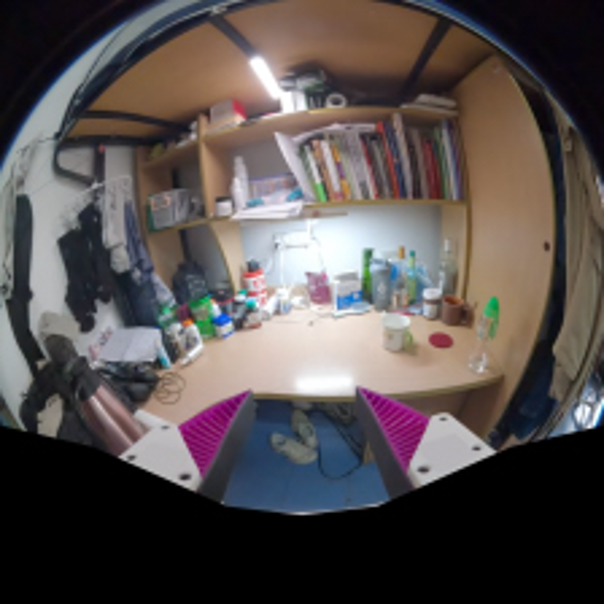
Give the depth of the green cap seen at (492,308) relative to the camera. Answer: 0.458 meters
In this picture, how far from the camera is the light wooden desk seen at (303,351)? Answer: 0.779 meters
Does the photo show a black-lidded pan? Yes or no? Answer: no
